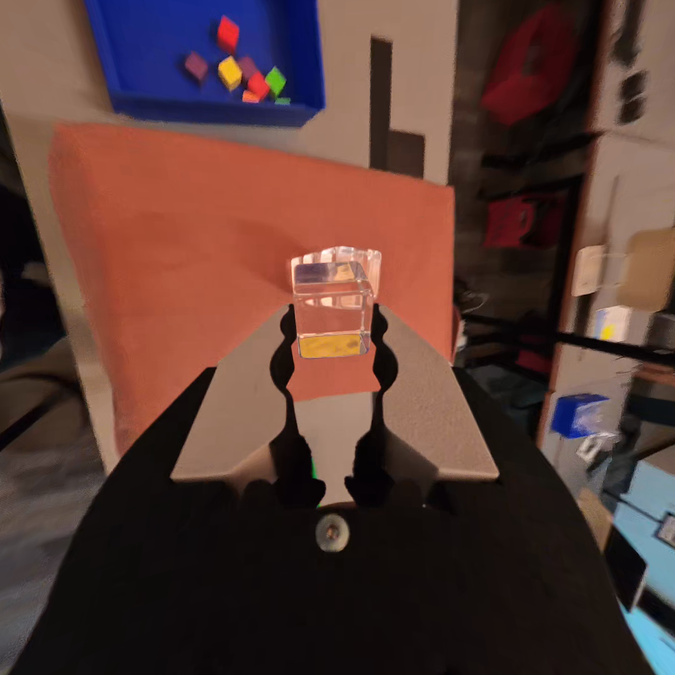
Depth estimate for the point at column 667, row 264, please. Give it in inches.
The depth is 44.7 in.
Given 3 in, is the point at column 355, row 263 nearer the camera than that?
nope
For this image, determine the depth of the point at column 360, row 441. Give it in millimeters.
Maybe 552 mm.
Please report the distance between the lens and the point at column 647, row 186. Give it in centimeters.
140.1 cm or so.
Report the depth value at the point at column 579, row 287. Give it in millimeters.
Around 1383 mm.
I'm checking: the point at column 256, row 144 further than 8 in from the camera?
yep
